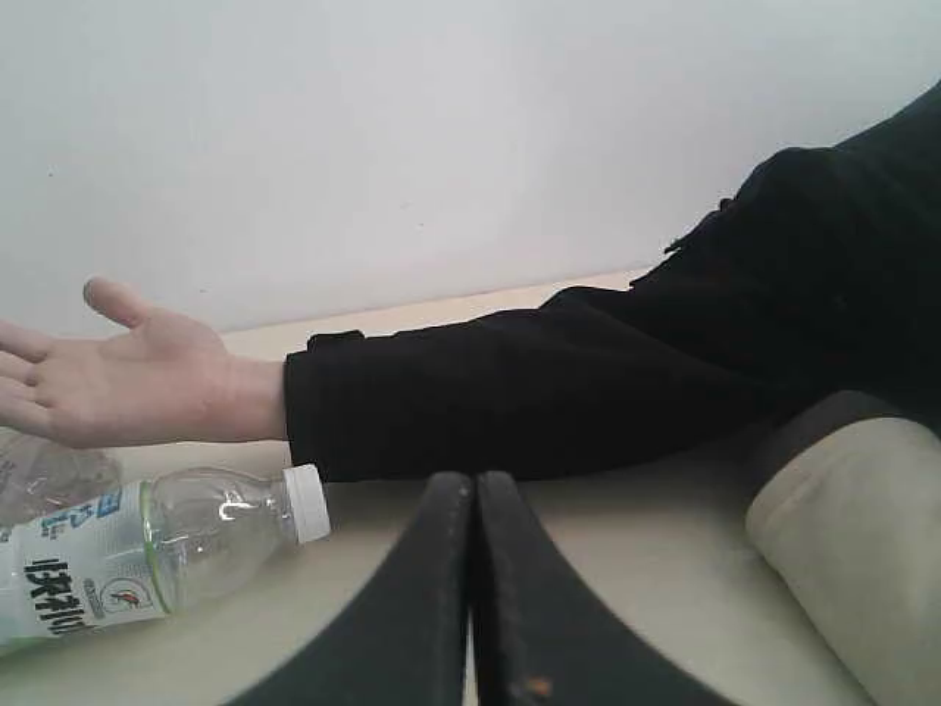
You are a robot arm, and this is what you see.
Question: Left or right of the claw is the green-and-white bottle at [133, 552]? Answer in JSON.
Answer: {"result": "left"}

Question: Is the green-and-white bottle at [133, 552] beyond where the jaws end up after a 8.6 centimeters advance along their pointing direction? Answer in JSON.
Answer: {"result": true}

